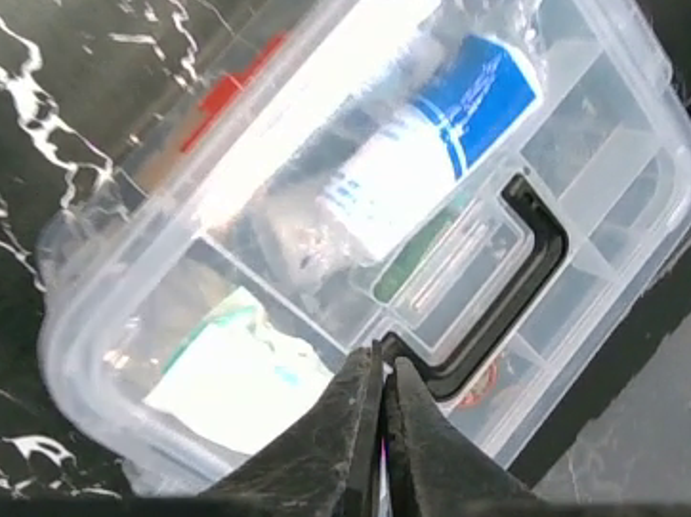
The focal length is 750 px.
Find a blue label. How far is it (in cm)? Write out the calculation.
Location: (478, 94)
Endpoints: (441, 133), (514, 54)
Span in pixels = √((514 - 441)² + (133 - 54)²) = 108 px
Actual span ≈ 3.5 cm
Distance from the camera = focal length · actual span / span in pixels = 750 · 3.5 / 108 = 24.3 cm
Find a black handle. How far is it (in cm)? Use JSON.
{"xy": [453, 372], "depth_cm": 26.3}
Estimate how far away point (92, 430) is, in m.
0.21
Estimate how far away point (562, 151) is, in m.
0.27
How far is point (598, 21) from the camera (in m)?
0.26
